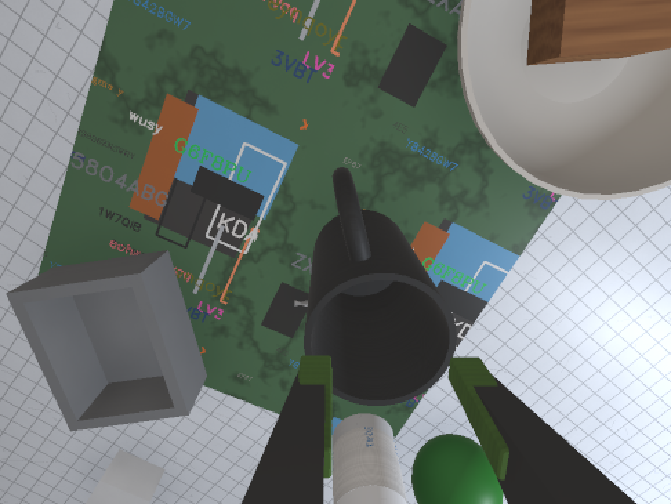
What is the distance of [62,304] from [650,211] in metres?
0.41

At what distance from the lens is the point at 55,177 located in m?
0.25

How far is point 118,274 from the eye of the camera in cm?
23.4

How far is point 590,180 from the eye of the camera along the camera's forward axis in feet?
0.73

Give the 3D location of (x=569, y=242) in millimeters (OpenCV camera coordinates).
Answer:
(163, -7, 273)

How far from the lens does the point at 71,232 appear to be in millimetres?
263

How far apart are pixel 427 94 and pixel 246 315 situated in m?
0.19

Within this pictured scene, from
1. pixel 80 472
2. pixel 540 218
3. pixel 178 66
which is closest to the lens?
pixel 178 66

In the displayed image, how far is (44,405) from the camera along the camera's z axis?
312mm

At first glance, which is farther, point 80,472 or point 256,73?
point 80,472

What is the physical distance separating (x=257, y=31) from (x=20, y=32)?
0.453ft

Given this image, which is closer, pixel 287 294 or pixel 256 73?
pixel 256 73

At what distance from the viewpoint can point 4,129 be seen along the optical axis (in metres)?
0.24

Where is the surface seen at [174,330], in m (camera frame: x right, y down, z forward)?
(-0.107, 0.052, 0.261)

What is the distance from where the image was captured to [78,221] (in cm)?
26.1

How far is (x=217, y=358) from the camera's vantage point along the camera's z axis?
0.30 m

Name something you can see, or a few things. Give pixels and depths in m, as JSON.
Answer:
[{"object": "block", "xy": [599, 21], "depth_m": 0.190}, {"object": "tray", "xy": [112, 340], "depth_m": 0.288}, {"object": "mug", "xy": [374, 318], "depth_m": 0.246}, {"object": "bowl", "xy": [573, 104], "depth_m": 0.237}, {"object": "bottle", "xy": [366, 467], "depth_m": 0.269}, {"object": "ball", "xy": [454, 478], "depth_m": 0.274}]

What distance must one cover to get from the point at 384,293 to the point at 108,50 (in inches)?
8.91
